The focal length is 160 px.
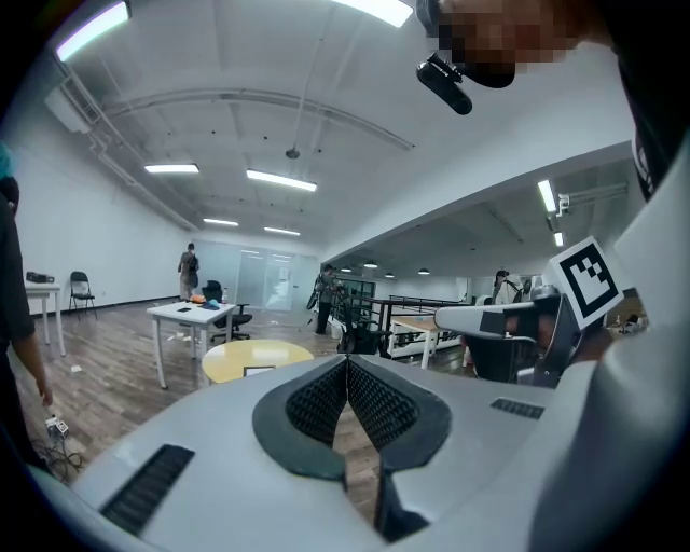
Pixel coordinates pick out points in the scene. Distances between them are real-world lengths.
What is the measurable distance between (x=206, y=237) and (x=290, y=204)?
3.54 meters

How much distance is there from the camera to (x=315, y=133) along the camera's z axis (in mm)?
2213

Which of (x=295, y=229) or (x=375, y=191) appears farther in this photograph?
(x=295, y=229)

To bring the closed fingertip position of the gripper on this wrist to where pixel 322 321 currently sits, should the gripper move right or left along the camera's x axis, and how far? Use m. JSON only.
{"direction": "left", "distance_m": 0.593}

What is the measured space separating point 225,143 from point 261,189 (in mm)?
1823

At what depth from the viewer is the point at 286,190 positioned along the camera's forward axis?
165.14 inches

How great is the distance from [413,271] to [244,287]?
6928 mm

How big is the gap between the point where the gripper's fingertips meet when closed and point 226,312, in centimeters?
207.9

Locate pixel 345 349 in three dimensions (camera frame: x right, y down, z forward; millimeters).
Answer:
(-15, 828, 1706)

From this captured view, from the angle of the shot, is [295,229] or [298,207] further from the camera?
[295,229]

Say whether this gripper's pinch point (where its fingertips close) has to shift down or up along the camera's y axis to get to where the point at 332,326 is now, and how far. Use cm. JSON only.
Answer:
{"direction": "down", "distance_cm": 132.9}

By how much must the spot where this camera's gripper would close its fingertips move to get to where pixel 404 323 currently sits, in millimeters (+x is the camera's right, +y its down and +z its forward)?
(849, 672, 2173)

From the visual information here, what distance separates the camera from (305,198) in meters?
4.64

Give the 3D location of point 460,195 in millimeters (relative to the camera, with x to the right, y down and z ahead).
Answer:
(1183, -826, 1393)

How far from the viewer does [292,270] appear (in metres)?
6.31

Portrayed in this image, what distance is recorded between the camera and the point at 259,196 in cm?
453.5

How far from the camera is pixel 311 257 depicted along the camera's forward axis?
21.757ft

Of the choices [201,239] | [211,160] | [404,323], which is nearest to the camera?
[404,323]

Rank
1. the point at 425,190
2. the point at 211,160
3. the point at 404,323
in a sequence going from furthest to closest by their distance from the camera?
the point at 211,160
the point at 404,323
the point at 425,190

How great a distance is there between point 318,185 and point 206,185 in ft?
11.61

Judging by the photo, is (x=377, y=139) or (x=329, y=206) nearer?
(x=377, y=139)

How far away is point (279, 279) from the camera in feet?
20.00

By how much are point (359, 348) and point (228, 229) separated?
21.178 feet

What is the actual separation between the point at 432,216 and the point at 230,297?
21.651 ft

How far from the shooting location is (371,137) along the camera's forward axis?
2055mm

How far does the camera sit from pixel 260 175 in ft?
7.51

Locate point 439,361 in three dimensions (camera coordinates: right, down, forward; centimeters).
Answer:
(167.1, 157.1, 251.8)
